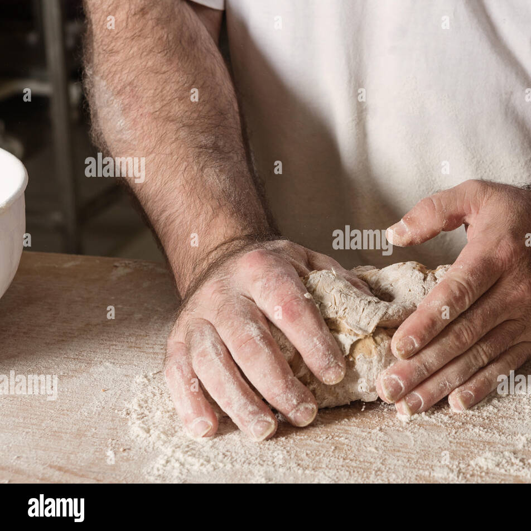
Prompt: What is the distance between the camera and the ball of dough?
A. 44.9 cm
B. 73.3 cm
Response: B.

